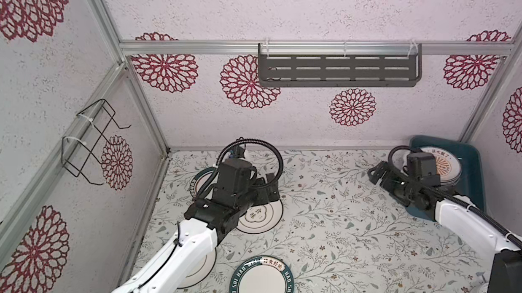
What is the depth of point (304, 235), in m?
1.005
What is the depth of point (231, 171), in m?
0.600
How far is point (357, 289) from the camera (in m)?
0.889
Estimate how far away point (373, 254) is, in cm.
95.6
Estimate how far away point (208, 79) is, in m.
1.055
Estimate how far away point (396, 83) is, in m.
0.963
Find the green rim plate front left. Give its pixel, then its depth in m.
(261, 278), 0.907 m
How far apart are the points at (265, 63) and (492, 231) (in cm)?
74.4
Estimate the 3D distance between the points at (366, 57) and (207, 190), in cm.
65.1
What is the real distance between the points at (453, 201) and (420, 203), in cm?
7.1
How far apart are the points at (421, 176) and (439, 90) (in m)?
0.541
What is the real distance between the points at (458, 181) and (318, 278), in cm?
61.2
